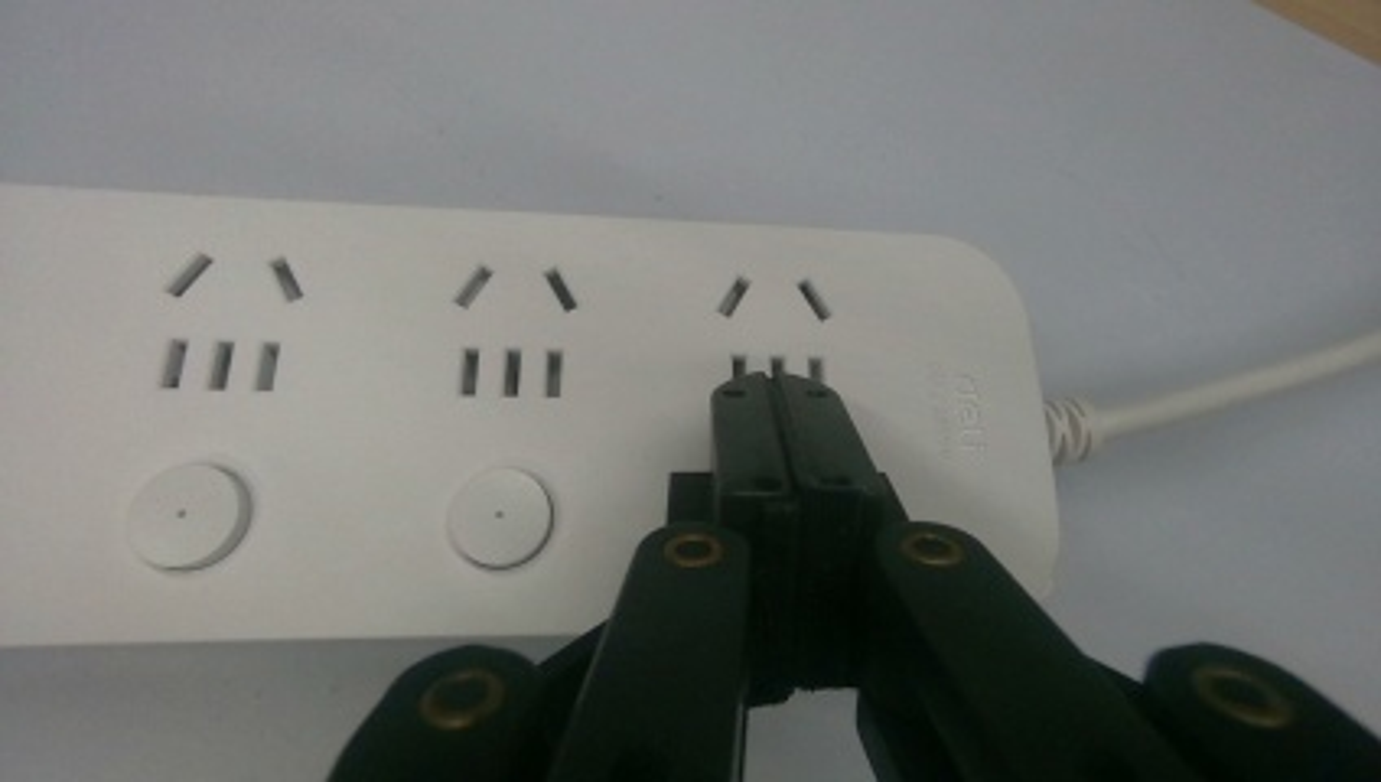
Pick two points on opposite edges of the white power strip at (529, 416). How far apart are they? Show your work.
Real span: about 6.5 cm
Edge pixels: (529, 216), (529, 633)
Apparent span = 633 - 216 = 417 px
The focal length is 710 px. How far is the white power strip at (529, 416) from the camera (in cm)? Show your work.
Depth = focal length * real span / apparent span = 710 * 6.5 / 417 = 11.1 cm
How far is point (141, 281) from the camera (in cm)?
10.4
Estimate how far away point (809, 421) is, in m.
0.09
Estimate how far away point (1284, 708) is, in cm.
5.3
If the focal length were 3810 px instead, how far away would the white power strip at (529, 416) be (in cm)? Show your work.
Depth = focal length * real span / apparent span = 3810 * 6.5 / 417 = 59.4 cm
